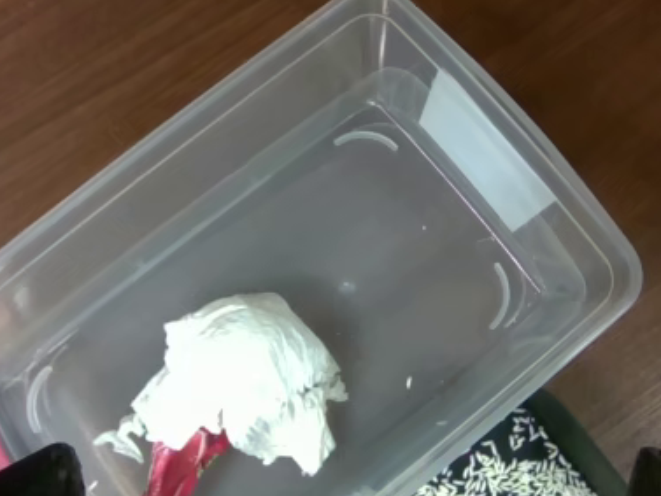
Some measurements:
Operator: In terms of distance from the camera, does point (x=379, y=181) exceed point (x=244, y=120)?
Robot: yep
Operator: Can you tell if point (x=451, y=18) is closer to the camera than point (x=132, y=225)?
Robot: nope
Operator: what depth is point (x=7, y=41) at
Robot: 387 mm
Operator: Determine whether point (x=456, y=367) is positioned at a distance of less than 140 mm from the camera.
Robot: nope
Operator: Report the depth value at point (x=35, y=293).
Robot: 290 mm
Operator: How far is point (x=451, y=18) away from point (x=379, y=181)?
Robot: 121 mm
